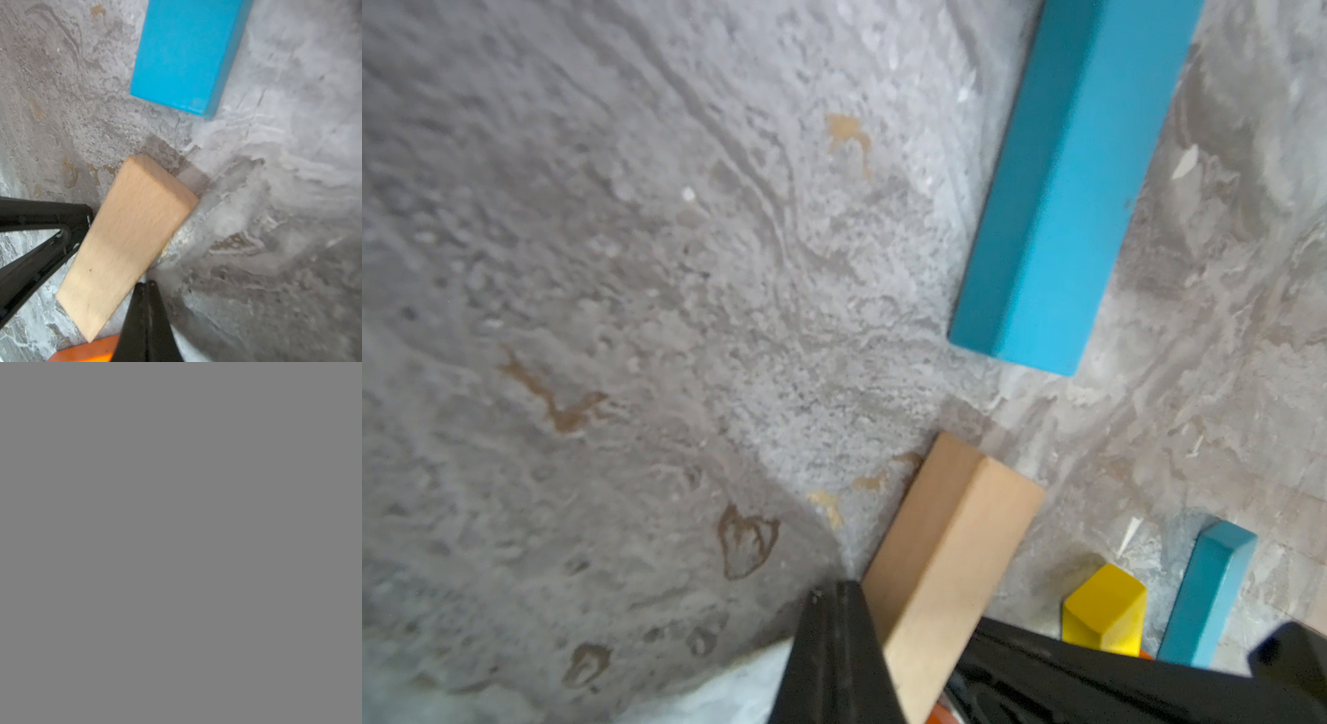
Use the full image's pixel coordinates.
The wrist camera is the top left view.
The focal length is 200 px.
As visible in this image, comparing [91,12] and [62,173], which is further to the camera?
[62,173]

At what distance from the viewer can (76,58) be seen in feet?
0.302

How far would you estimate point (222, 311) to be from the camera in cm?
8.6

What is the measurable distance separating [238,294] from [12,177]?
0.492 feet

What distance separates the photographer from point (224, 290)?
0.084 metres

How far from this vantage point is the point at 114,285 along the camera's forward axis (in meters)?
0.081

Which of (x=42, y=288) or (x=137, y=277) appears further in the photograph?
(x=42, y=288)

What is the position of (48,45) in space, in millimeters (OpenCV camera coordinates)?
(-71, -68, 97)

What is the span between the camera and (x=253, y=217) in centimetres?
7.7

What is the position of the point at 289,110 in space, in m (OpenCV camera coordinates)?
(0.033, -0.020, 0.069)

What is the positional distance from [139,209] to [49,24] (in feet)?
0.338

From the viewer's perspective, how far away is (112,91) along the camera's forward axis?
0.289ft

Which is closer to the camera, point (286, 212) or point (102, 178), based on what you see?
point (286, 212)

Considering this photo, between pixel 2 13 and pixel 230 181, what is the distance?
16.0 centimetres

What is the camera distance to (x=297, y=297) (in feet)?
0.250

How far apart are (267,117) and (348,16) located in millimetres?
29

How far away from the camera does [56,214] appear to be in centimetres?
8.0

